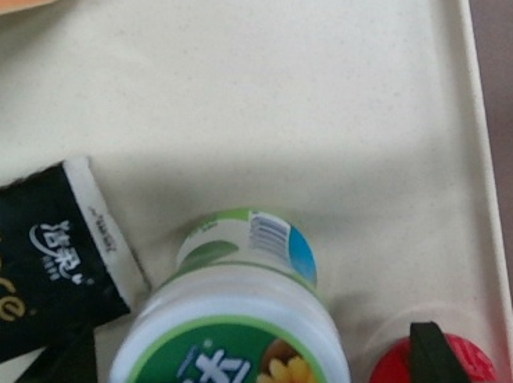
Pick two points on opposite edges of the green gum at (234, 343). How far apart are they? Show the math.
Actual size ~ 4.7 cm
Endpoints: (121, 343), (341, 343)
Size in pixels = 341 - 121 = 220 px
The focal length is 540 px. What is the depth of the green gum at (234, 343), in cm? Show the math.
Depth = focal length * actual size / size in pixels = 540 * 4.7 / 220 = 11.5 cm
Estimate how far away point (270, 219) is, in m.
0.188
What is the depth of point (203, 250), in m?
0.155
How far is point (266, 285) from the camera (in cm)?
12.0
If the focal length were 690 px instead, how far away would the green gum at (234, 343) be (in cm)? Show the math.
Depth = focal length * actual size / size in pixels = 690 * 4.7 / 220 = 14.7 cm
